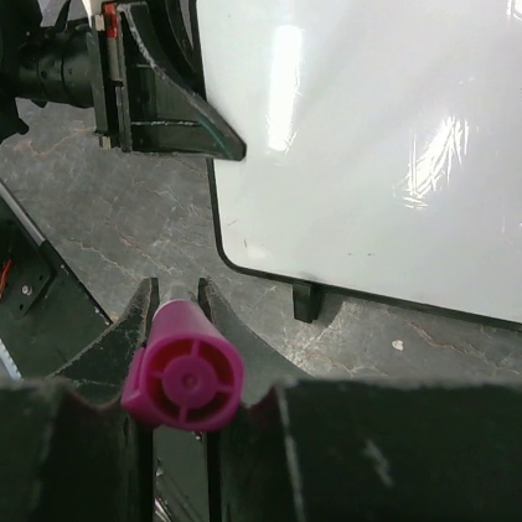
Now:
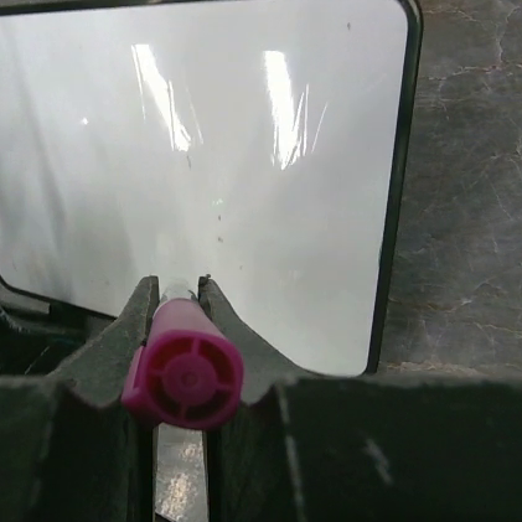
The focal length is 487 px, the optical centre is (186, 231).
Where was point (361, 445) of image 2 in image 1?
on the gripper
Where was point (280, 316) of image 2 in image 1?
hidden
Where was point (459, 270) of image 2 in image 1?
out of view
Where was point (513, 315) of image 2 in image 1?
out of view
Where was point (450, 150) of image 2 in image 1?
out of view
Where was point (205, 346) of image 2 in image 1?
on the gripper
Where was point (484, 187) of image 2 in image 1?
out of view
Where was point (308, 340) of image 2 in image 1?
hidden
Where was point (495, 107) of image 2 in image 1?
out of view
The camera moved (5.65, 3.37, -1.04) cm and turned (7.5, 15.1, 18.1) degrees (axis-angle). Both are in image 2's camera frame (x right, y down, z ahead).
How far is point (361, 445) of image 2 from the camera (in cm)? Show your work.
Match in image 1: it moves with the camera, so can't triangulate
Depth ≈ 3.2 cm
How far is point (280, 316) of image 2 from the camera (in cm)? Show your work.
Match in image 1: hidden, so can't triangulate
Depth ≈ 27.4 cm
